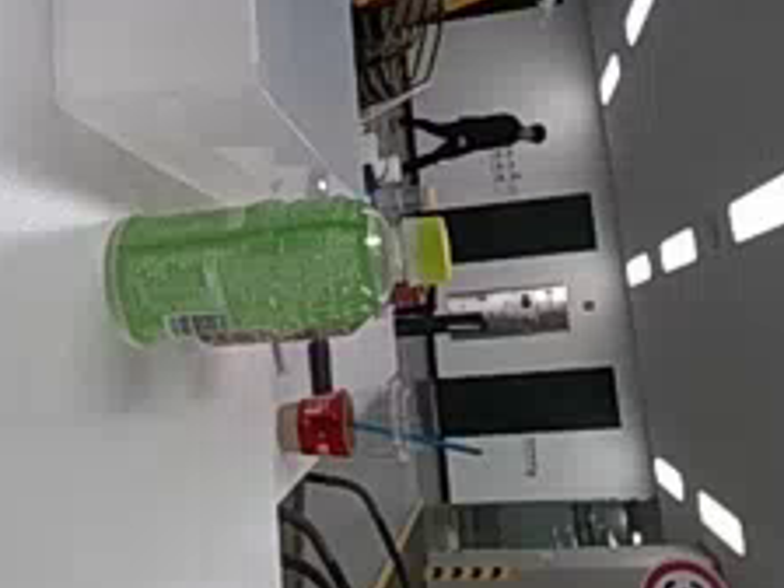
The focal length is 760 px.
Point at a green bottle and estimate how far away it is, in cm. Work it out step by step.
Position in the image: (243, 267)
Edge pixels: (273, 200), (283, 336)
Apparent size = sqrt((283 - 273)^2 + (336 - 200)^2) = 136 px
True size: about 6.7 cm
Depth = focal length * true size / apparent size = 760 * 6.7 / 136 = 37.4 cm
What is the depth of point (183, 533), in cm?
42.8
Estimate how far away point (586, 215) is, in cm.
701.8
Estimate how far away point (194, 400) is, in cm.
46.2
